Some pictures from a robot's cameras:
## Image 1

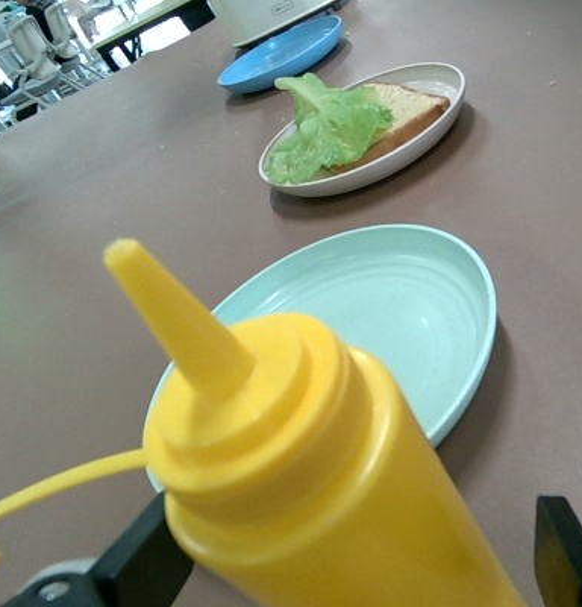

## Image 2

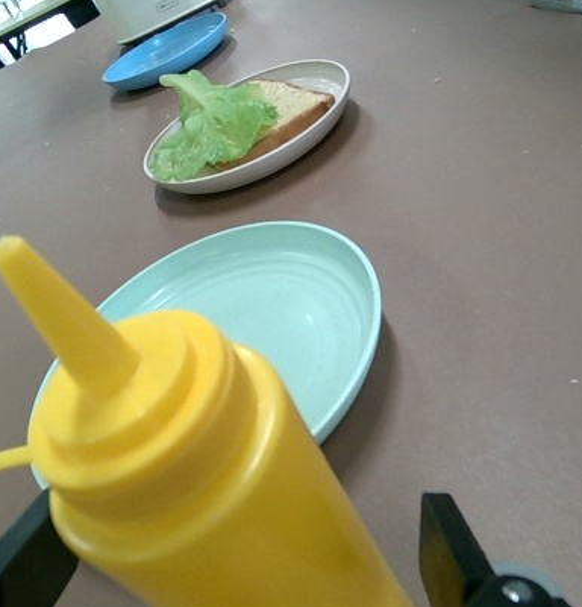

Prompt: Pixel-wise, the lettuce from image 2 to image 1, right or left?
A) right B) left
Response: A)

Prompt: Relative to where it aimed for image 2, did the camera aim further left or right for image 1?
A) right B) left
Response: B)

